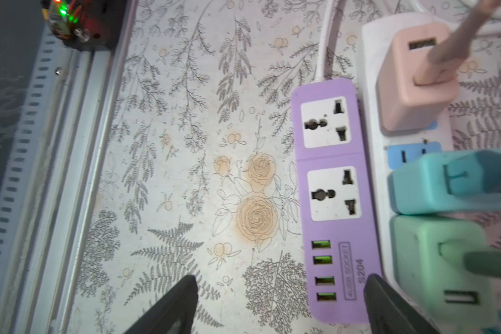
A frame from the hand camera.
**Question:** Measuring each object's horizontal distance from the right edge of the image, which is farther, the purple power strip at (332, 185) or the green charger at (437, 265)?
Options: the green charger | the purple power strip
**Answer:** the purple power strip

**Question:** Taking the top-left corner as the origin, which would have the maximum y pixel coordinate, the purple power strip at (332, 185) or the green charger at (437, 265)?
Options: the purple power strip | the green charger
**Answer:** the green charger

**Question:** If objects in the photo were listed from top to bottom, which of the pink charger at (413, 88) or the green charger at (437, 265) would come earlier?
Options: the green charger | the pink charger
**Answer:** the pink charger

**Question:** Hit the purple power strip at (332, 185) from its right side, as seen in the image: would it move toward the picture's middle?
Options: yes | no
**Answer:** yes

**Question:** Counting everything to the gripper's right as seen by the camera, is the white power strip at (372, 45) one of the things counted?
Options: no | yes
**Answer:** yes

